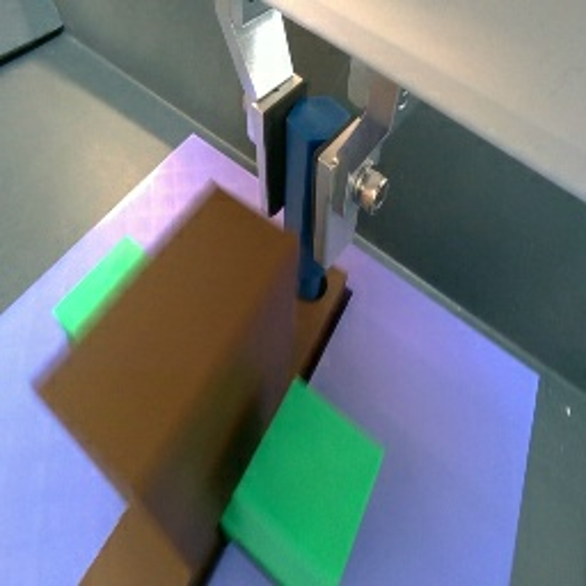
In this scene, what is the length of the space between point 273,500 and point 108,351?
48 millimetres

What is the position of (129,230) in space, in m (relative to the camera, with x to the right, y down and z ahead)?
(-0.085, -0.025, 0.192)

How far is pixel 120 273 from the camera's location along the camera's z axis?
0.375 feet

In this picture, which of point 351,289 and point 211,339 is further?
point 351,289

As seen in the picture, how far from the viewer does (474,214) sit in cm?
23.9

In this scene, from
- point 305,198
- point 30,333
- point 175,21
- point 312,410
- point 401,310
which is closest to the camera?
point 312,410

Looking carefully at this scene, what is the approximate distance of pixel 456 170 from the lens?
23.5 centimetres

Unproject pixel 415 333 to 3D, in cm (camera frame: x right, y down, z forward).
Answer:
(6.7, 1.6, 18.4)

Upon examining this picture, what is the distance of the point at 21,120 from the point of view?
299 millimetres

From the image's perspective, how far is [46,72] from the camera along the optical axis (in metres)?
0.33

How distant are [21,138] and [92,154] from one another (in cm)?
5.8

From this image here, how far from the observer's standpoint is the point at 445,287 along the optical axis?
10.49 inches

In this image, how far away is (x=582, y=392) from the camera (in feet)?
0.80

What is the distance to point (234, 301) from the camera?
0.08m

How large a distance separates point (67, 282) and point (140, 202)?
5.1cm

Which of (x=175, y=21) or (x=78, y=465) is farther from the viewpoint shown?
(x=175, y=21)

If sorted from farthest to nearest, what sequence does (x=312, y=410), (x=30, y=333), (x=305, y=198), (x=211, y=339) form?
(x=30, y=333), (x=305, y=198), (x=312, y=410), (x=211, y=339)

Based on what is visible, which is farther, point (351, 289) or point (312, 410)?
point (351, 289)

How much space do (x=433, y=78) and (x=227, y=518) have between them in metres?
0.11

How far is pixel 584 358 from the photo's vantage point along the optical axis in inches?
9.32

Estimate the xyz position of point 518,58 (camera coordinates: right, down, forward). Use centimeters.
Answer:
(3.8, -2.9, 5.8)

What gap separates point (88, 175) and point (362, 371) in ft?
0.80

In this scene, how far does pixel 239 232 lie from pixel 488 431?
0.466 ft
